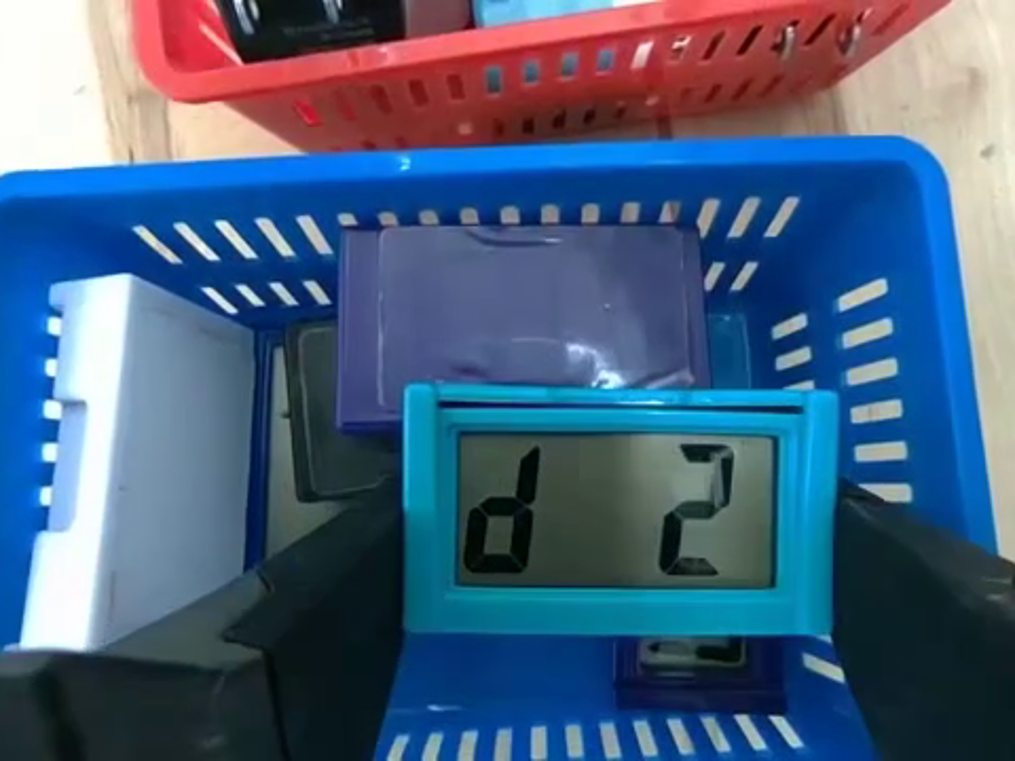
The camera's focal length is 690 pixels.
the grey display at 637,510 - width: 2 cm
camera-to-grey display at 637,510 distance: 9 cm
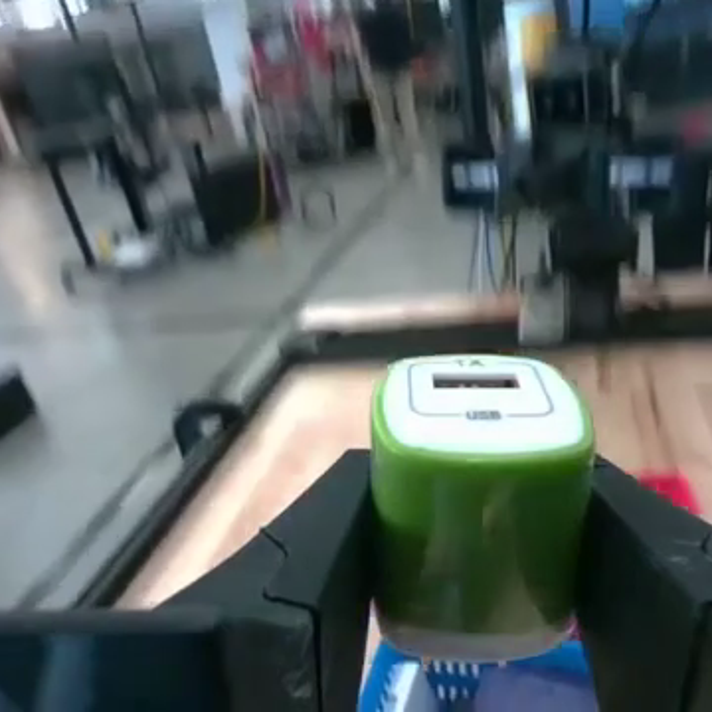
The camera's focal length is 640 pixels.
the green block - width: 3 cm
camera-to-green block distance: 9 cm
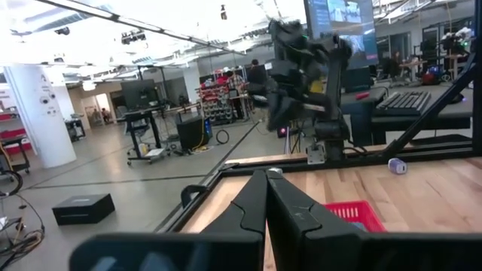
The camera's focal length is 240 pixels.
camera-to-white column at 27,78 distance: 427 cm
